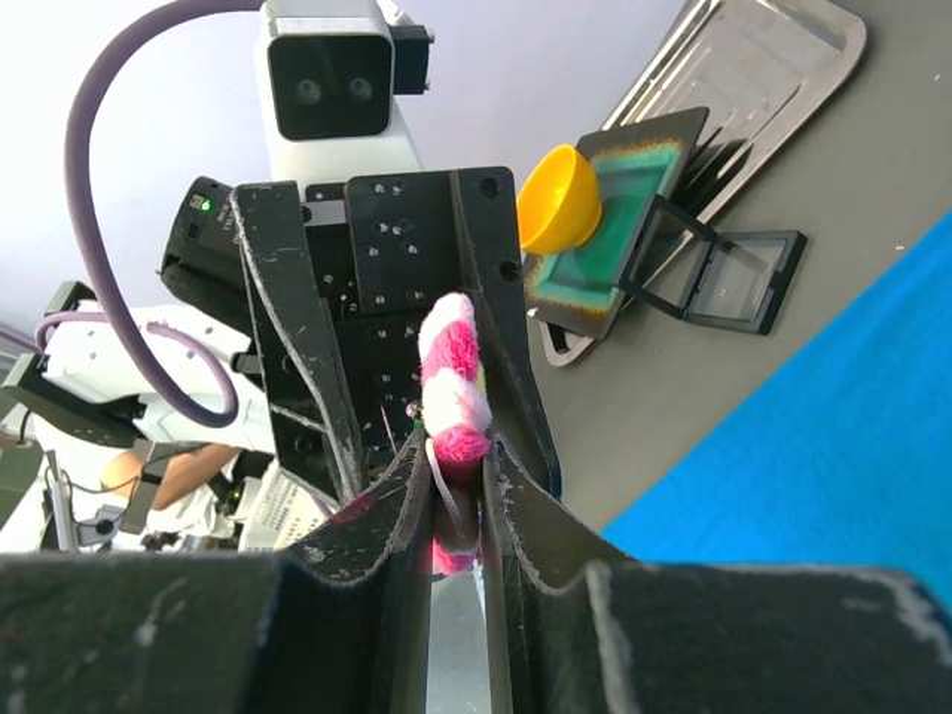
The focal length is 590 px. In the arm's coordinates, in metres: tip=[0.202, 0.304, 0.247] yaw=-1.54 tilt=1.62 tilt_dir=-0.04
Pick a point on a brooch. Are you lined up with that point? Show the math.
Brooch: at (451, 399)
Where the gripper would land if lowered vertically: (935, 626)
Gap right in the picture ≈ 0.023 m (as if seen from straight overhead; perspective puts the point's pixel left of the landing spot)
Gap up in the picture ≈ -0.011 m (as if seen from straight overhead; perspective puts the point's pixel above the landing spot)
Picture right, in the arm's axes = (cos(yaw), sin(yaw)) = (cos(-1.54), sin(-1.54)) = (0.031, -1.000)
Picture up, in the arm's axes = (-sin(yaw), cos(yaw)) = (1.000, 0.031)
Move = gap right × picture right + gap up × picture up = 0.023 × (0.031, -1.000) + (-0.011) × (1.000, 0.031) = (-0.010, -0.023) m
New position = tip + move = (0.202, 0.304) + (-0.010, -0.023) = (0.192, 0.281) m
Length of the move = √((-0.010)² + (-0.023)²) = 0.025 m
Lined up (within 0.02 m)? 0.025 ≥ 0.02, so no
